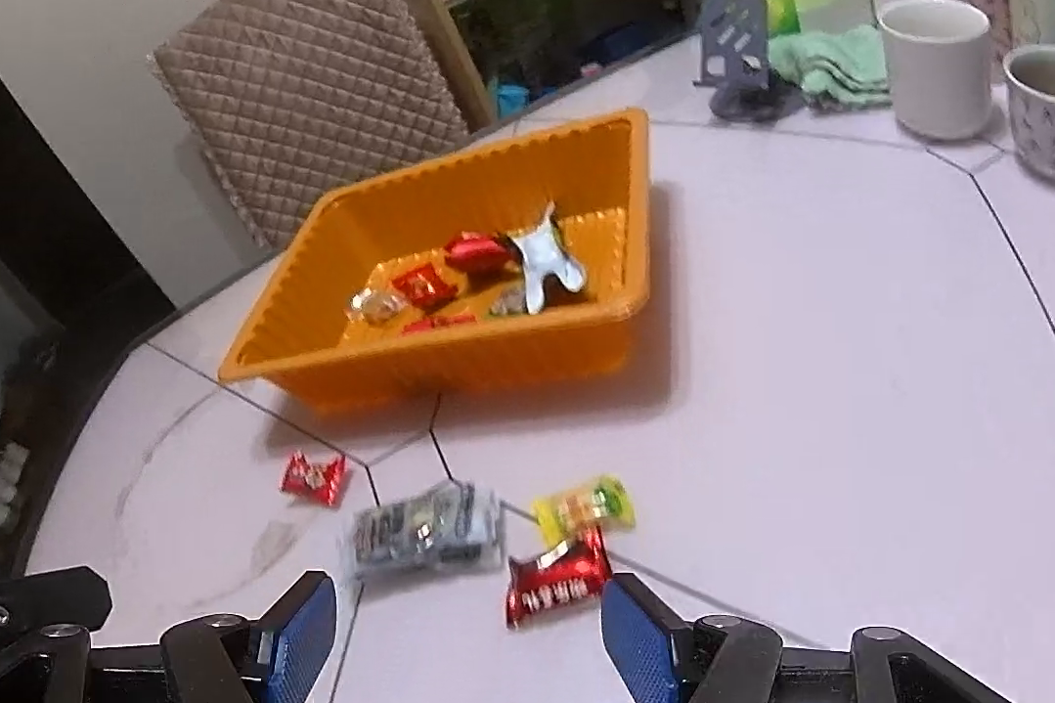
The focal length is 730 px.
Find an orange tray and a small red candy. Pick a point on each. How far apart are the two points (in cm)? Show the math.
Orange tray: at (391, 223), depth ≈ 57.3 cm
Small red candy: at (565, 576), depth ≈ 32.4 cm
Offset across the image ≈ 25.0 cm
Depth offset = 57.3 - 32.4 = 24.9 cm
Distance = sqrt(offset across the image^2 + depth offset^2) = sqrt(25.0^2 + 24.9^2) = 35.3 cm
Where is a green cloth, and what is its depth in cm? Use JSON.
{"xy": [842, 73], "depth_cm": 47.4}
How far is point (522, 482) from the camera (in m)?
0.389
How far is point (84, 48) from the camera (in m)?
1.163
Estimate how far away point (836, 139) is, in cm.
47.1
